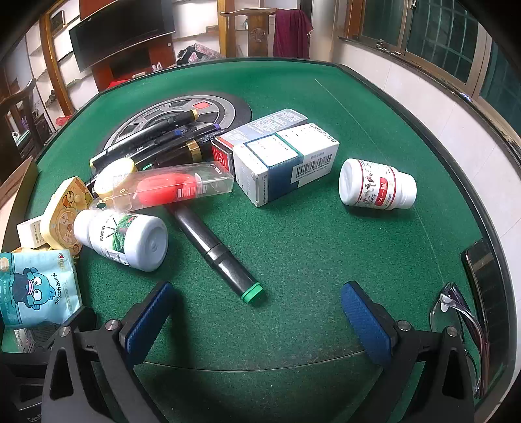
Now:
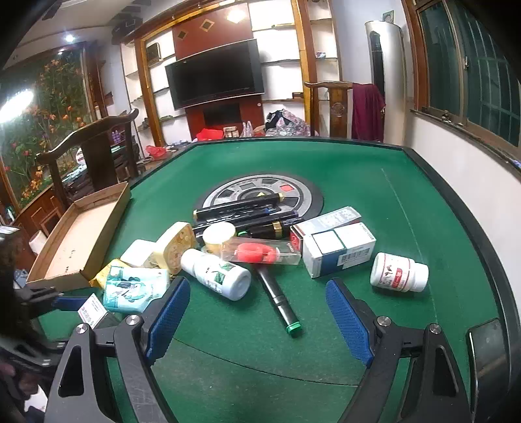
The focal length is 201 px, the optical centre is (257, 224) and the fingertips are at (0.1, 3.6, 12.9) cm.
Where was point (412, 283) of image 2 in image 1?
[399, 197]
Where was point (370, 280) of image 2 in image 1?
[341, 198]
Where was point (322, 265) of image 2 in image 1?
[269, 184]
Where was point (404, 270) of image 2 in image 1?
[390, 180]
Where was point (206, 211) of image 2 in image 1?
[103, 157]
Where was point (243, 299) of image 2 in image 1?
[164, 265]
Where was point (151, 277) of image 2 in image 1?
[52, 264]
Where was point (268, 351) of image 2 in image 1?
[227, 338]
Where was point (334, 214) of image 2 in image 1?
[270, 117]
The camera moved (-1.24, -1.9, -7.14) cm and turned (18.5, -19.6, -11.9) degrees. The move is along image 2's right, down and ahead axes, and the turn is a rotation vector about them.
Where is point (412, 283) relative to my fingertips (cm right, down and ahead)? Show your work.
Match in image 1: (399, 197)
Lens distortion: too large to triangulate
Estimated depth ≈ 14.8 cm
Right of the camera ≈ 15.3 cm
Down from the camera ≈ 5.8 cm
Offset = (right, down, depth) − fingertips = (15.3, 5.8, 14.8) − (0.1, 3.6, 12.9) = (15.2, 2.2, 1.9) cm
Would closing now pinch that exact spot? no
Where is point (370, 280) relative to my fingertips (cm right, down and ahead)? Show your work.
Match in image 1: (341, 198)
Lens distortion: too large to triangulate
Estimated depth ≈ 18.1 cm
Right of the camera ≈ 11.9 cm
Down from the camera ≈ 5.8 cm
Offset = (right, down, depth) − fingertips = (11.9, 5.8, 18.1) − (0.1, 3.6, 12.9) = (11.8, 2.2, 5.2) cm
Would closing now pinch that exact spot? no
